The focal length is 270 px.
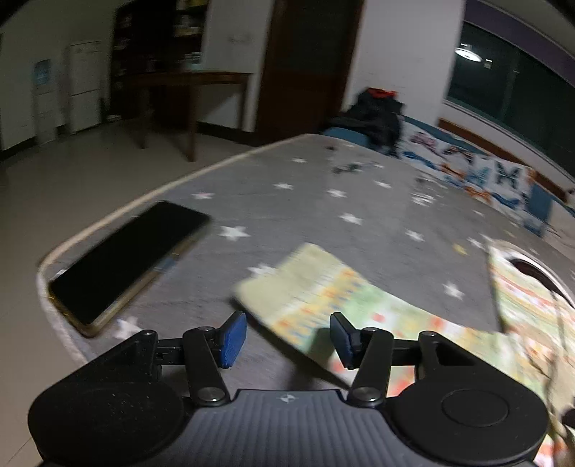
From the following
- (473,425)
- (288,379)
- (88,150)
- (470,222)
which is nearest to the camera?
(473,425)

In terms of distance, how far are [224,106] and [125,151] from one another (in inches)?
44.51

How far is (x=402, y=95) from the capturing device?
1.714 m

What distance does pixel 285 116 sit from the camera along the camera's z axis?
2333 millimetres

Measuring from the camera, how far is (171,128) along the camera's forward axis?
9.376 feet

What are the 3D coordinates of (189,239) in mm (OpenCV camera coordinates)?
(-91, -13, 232)

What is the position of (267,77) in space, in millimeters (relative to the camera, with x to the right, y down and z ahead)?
(-213, -1696, 2170)

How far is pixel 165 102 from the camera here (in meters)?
2.790

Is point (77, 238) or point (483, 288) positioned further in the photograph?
point (483, 288)

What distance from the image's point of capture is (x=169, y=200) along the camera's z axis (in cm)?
29.5

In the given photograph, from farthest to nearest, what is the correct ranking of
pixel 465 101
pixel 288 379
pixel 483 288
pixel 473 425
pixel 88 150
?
pixel 88 150 → pixel 465 101 → pixel 483 288 → pixel 288 379 → pixel 473 425

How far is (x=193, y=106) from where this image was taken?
182.1cm

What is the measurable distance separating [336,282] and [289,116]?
2483 mm

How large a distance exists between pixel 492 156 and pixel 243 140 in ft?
7.681

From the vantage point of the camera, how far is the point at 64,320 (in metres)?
0.146

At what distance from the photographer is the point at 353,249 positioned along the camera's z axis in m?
0.275

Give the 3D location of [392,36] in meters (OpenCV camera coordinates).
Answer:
(0.811, -1.708, 1.469)

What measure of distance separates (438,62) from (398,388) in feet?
7.521

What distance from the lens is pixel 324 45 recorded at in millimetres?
1809

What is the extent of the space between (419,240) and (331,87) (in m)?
2.229

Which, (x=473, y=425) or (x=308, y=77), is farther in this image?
(x=308, y=77)

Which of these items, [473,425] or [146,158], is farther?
[146,158]

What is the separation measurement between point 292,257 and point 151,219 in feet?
0.483
